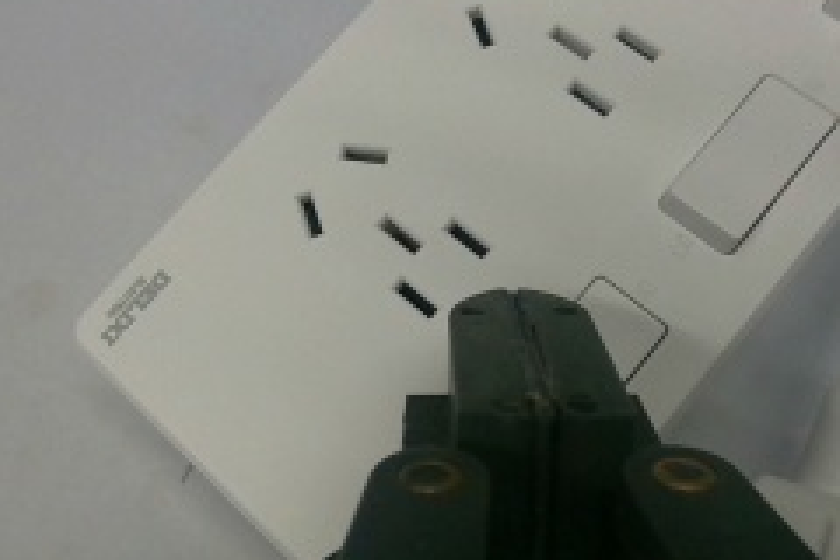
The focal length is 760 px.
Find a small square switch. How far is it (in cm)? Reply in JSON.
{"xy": [624, 320], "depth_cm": 11.6}
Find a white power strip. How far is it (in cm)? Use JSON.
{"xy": [442, 155], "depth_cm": 12.7}
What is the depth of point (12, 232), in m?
0.160
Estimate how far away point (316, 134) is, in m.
0.131
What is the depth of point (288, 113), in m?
0.132
